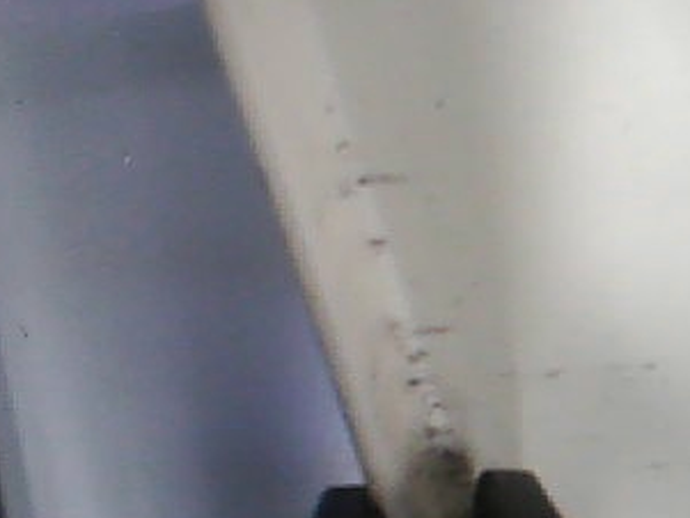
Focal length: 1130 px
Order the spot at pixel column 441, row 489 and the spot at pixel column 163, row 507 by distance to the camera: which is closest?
The spot at pixel column 441, row 489.
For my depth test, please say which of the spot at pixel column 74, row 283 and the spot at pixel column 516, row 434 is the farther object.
The spot at pixel column 74, row 283.
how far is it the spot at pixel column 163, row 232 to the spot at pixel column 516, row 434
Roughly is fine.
101 cm.
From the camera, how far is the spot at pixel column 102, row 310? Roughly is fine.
112 cm.
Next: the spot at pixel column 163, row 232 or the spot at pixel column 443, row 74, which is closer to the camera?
The spot at pixel column 443, row 74.
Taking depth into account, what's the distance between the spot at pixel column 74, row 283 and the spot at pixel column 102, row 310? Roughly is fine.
4 cm.
